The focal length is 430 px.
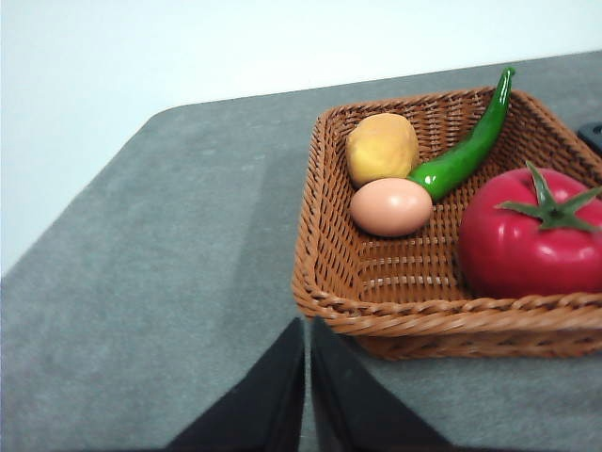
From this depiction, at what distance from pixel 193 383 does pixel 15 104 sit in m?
0.683

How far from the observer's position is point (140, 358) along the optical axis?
27.4 centimetres

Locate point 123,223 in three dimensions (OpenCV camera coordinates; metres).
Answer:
(-0.180, -0.003, 0.418)

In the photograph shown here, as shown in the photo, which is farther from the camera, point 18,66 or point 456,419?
point 18,66

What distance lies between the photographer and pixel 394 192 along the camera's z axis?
1.003 feet

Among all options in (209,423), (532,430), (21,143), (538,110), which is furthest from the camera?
(21,143)

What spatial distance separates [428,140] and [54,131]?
2.099 ft

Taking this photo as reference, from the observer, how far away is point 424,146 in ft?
1.400

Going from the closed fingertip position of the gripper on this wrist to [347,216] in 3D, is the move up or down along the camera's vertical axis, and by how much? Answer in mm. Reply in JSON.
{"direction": "up", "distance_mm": 38}

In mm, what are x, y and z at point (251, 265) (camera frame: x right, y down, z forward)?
(-45, 31, 338)

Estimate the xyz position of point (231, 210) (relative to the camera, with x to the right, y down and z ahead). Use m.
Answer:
(-0.074, -0.015, 0.412)

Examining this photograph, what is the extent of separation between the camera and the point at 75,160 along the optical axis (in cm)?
76.3

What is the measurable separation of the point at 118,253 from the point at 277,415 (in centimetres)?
33.9

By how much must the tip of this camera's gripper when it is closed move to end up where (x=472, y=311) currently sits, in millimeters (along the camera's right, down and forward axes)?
(73, 8, 69)

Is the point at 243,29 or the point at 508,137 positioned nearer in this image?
the point at 508,137

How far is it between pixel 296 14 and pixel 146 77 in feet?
0.852

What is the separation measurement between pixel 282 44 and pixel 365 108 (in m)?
0.309

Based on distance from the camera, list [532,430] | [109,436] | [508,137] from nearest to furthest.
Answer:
[532,430], [109,436], [508,137]

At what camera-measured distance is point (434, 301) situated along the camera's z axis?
195 mm

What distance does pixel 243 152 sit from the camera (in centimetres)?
52.5

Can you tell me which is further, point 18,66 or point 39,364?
point 18,66

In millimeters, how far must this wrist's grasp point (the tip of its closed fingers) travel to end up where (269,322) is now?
167

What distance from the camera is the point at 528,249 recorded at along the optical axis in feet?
0.695

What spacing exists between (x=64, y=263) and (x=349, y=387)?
0.365 metres

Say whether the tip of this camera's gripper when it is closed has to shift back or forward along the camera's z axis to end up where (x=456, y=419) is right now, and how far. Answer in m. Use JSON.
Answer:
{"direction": "forward", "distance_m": 0.091}

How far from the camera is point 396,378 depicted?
0.237 meters

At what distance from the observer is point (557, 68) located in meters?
0.627
